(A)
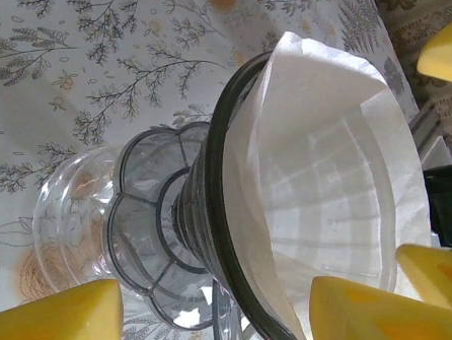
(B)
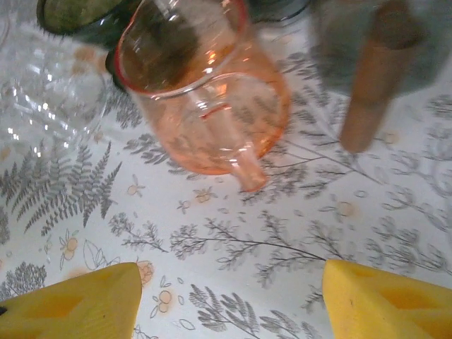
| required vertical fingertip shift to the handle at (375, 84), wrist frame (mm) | up by 55 |
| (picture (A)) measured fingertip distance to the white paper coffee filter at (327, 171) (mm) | 94 |
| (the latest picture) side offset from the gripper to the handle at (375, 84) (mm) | right by 60 |
